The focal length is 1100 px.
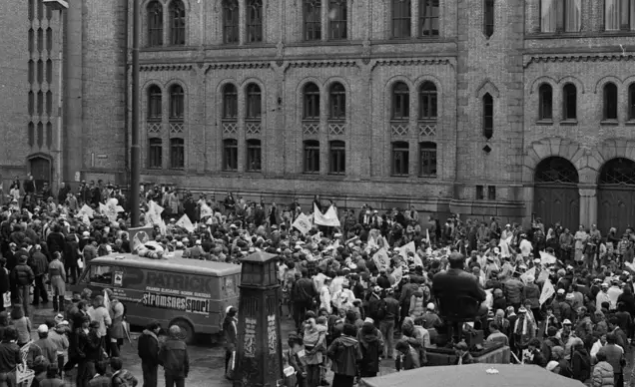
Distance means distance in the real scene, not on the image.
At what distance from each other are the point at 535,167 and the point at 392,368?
67.9 ft

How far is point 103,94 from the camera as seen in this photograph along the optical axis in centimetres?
5320

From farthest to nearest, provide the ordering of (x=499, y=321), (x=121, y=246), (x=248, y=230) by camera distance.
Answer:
1. (x=248, y=230)
2. (x=121, y=246)
3. (x=499, y=321)

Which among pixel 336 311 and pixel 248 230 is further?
pixel 248 230

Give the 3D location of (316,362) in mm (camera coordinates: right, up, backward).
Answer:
(-28, -3053, -19917)

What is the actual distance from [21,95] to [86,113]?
12.1ft

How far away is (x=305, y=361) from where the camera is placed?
19.9 m

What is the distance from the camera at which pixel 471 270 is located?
89.1ft

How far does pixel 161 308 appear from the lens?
24887 millimetres

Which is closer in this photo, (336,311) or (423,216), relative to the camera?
(336,311)

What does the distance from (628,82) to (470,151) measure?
21.7 ft

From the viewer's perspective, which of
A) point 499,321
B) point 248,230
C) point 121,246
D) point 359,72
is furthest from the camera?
point 359,72

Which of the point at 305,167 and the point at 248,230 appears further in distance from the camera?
the point at 305,167

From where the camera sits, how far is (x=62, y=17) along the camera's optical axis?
53.4 meters

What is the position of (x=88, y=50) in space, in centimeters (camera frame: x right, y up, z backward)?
(-1117, 699, -5347)

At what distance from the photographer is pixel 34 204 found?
43039 mm

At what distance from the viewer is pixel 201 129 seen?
5070 centimetres

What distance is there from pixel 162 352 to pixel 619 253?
2168cm

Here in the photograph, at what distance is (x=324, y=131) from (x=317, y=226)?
1032 centimetres

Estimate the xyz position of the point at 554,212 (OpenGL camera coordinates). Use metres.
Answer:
(9.07, -0.74, -42.17)

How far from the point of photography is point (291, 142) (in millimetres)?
48274

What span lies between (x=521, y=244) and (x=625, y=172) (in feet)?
30.4

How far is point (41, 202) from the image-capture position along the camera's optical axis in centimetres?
4457
